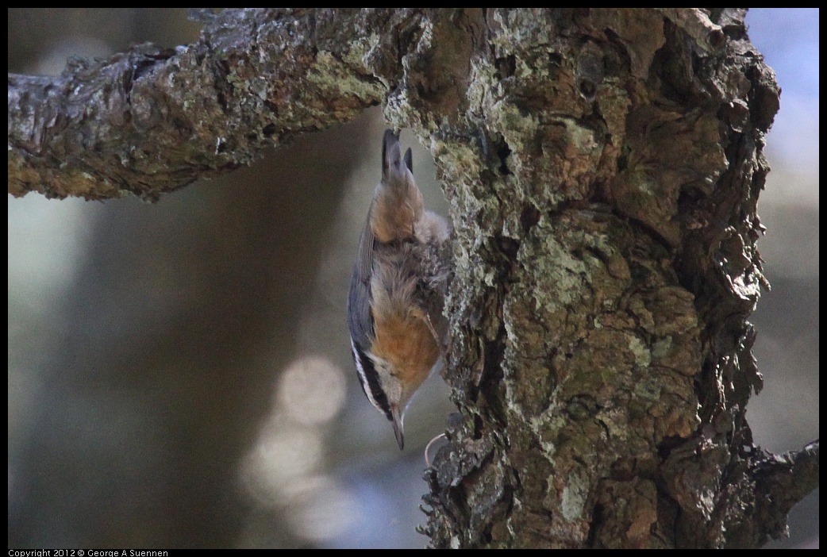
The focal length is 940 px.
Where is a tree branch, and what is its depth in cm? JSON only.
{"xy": [197, 101], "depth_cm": 29.3}
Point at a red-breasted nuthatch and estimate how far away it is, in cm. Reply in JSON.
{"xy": [397, 289], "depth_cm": 34.3}
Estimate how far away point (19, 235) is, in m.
0.448
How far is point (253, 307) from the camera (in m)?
0.439
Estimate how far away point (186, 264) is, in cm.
42.7
